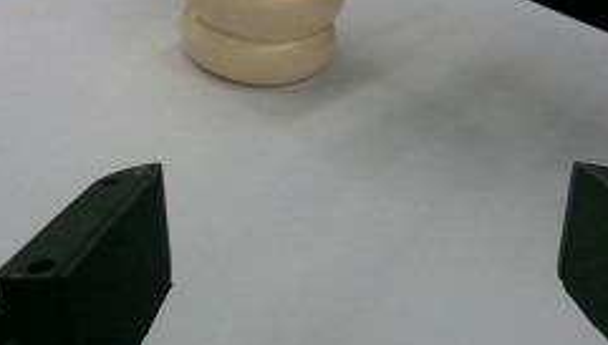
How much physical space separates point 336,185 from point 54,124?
0.152m

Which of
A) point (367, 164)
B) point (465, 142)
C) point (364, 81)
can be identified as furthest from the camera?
point (364, 81)

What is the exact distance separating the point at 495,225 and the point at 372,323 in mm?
96

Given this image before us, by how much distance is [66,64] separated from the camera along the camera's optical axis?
1.100 ft

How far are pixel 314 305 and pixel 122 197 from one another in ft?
0.505

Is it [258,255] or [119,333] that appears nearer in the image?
[119,333]

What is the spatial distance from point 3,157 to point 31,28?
13.2 centimetres

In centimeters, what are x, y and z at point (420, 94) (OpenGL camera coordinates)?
(7.9, 5.3, -36.6)

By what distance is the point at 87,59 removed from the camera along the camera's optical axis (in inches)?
13.50

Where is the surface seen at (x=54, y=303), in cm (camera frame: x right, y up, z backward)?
(-3.0, -1.6, -6.8)

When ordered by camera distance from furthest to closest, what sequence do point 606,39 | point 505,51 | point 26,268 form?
1. point 606,39
2. point 505,51
3. point 26,268

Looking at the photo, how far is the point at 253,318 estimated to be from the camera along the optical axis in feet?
0.720

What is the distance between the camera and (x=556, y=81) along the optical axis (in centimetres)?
40.9

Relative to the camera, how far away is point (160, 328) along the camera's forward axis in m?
0.211

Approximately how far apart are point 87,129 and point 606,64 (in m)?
0.405

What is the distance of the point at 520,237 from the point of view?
27.5cm

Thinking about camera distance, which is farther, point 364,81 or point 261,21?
point 364,81

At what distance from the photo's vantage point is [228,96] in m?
0.333

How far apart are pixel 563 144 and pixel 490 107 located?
5.3 cm

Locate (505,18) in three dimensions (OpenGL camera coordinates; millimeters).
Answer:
(185, 141, -491)

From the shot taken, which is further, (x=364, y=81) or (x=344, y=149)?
(x=364, y=81)

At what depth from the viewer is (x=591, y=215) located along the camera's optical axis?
0.092 meters

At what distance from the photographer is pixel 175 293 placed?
0.223m
